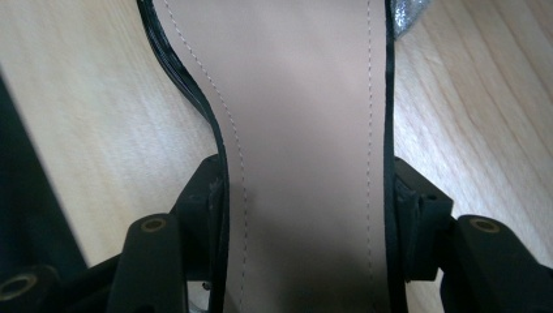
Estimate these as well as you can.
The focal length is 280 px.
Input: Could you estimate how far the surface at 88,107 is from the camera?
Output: About 13.1cm.
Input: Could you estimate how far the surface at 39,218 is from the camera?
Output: About 13.7cm.
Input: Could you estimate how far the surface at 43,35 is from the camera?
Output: About 13.3cm.
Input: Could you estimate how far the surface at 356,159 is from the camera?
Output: About 7.6cm.
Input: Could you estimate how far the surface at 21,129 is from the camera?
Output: About 13.7cm.
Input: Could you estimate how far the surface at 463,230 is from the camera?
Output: About 6.3cm.
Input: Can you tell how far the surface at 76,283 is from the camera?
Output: About 6.1cm.
